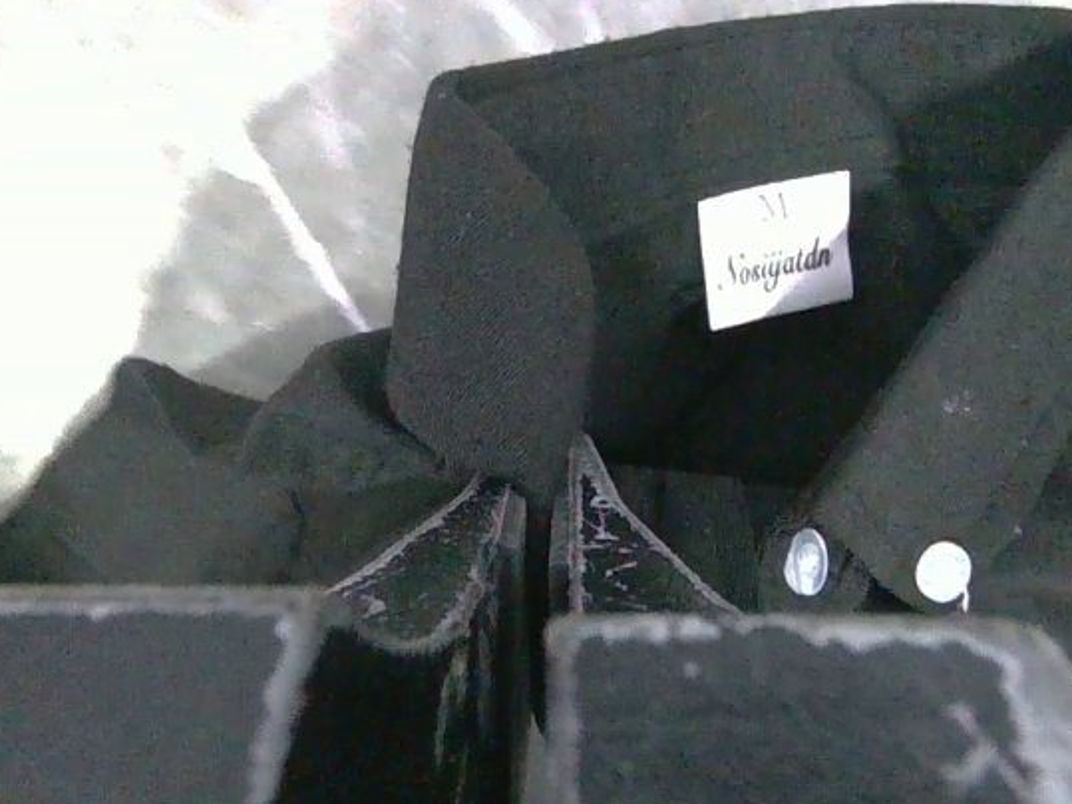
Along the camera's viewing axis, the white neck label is 17 cm out.
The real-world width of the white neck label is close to 3 cm.
